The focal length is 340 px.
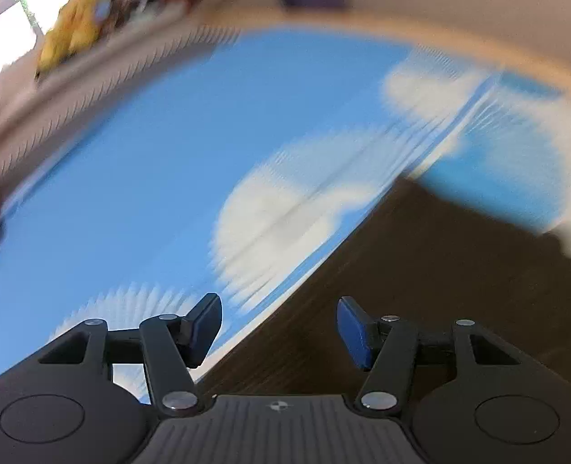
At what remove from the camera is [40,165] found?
595 millimetres

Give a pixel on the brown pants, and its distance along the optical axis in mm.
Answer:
(442, 281), 234 mm

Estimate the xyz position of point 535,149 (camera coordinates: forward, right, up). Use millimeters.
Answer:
(282, 267, 85)

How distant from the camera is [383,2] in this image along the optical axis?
80.8 centimetres

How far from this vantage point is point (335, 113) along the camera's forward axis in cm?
40.7

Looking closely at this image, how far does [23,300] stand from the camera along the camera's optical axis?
1.134 ft

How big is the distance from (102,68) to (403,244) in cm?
100.3

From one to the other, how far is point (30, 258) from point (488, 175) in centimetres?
59.4

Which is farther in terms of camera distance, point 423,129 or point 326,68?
point 326,68

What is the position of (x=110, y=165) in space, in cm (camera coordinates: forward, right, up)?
(48.5, -28.1, 10.5)

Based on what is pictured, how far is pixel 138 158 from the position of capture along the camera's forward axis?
18.61 inches

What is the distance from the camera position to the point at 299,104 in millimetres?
442

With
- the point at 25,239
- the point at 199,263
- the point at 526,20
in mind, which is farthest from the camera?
the point at 526,20

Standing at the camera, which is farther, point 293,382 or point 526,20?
point 526,20

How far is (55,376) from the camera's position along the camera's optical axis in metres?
0.055

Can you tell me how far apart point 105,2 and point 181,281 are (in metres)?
1.106

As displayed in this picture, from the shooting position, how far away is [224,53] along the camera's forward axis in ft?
2.226

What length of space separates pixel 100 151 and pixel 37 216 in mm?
164
